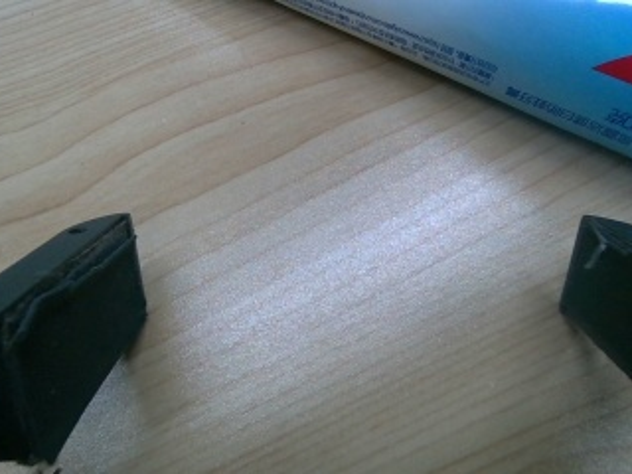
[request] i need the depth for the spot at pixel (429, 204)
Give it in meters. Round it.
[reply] About 0.11m
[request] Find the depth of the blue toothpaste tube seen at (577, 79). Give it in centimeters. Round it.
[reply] About 9cm
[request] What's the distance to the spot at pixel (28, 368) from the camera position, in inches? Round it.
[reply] About 2in
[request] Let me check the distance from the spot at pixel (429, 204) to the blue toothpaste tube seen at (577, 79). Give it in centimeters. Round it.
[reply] About 4cm
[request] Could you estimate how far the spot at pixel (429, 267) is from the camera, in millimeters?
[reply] About 102mm
